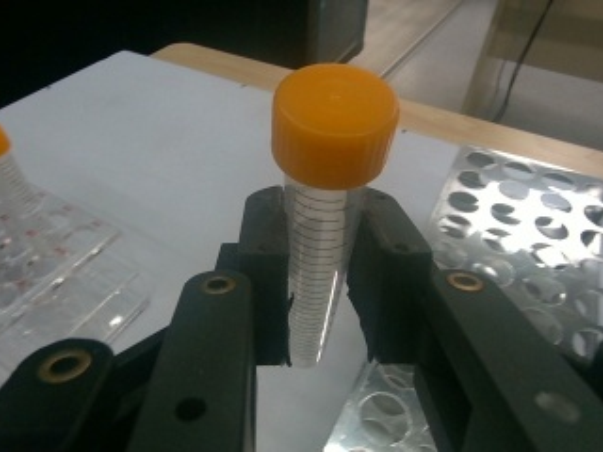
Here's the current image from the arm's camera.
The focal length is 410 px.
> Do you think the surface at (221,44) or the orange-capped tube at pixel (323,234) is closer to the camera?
The orange-capped tube at pixel (323,234).
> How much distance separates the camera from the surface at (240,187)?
Roughly 36.0 cm.
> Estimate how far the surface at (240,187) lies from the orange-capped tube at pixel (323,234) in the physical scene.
Roughly 29.3 cm.
